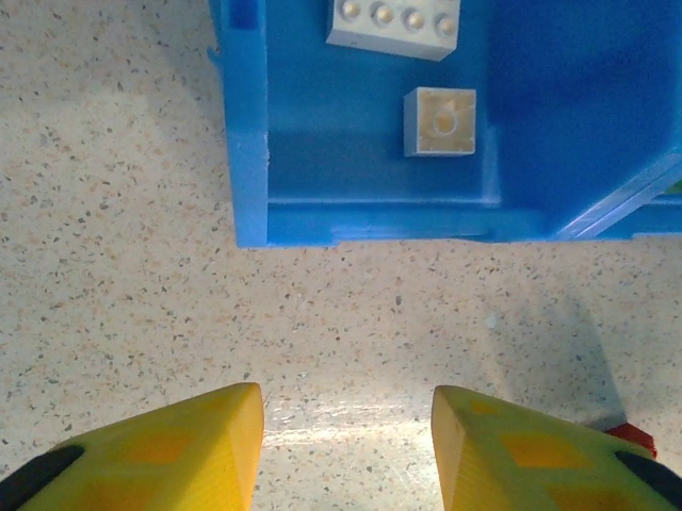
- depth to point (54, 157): 19.4 cm
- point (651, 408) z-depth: 29.4 cm
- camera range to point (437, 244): 24.3 cm
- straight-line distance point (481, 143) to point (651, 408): 23.2 cm
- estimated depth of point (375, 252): 23.5 cm
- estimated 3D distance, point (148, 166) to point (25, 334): 10.2 cm
